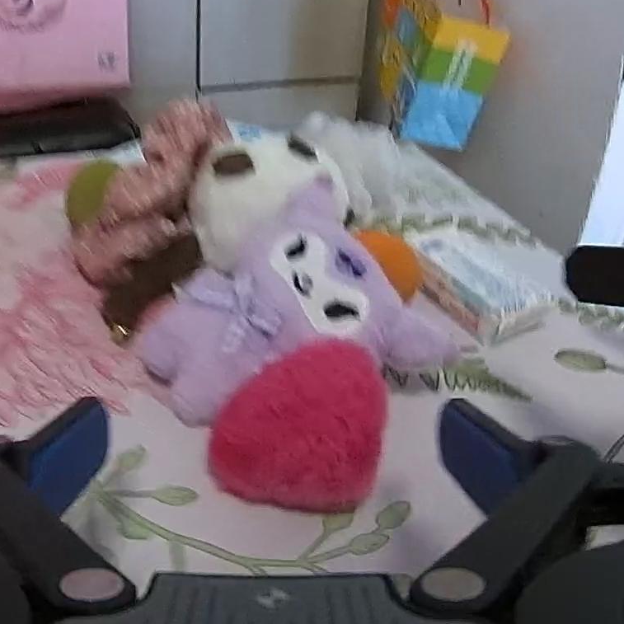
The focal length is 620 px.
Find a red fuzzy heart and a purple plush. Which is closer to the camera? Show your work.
Red fuzzy heart: pixel (300, 433), depth ≈ 18.5 cm
Purple plush: pixel (304, 280), depth ≈ 23.4 cm
Comparison: 18.5 < 23.4
Answer: red fuzzy heart
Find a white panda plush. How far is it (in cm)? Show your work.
Pixel: (245, 184)
Opposite edges: (192, 223), (331, 160)
Size in the image = √((331 − 192)² + (223 − 160)²) = 153 px
True size ≈ 7.5 cm
Distance = focal length × true size / size in the image = 620 × 7.5 / 153 = 30.4 cm
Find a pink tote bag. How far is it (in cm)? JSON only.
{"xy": [39, 5], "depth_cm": 81.2}
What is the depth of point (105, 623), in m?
0.053
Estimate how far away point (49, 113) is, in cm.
87.9
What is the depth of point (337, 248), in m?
0.248
